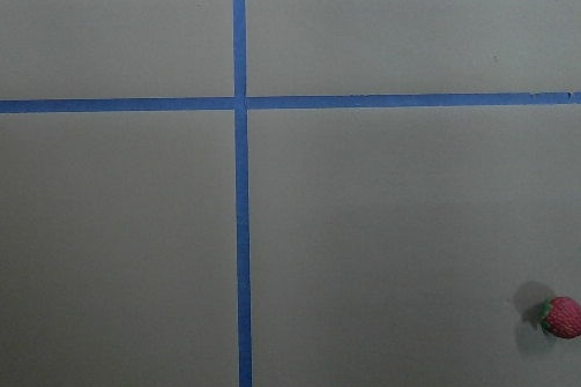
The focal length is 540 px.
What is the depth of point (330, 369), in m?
0.41
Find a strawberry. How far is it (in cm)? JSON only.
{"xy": [565, 318], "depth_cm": 39.3}
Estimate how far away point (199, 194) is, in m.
0.42
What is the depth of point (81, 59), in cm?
41.9
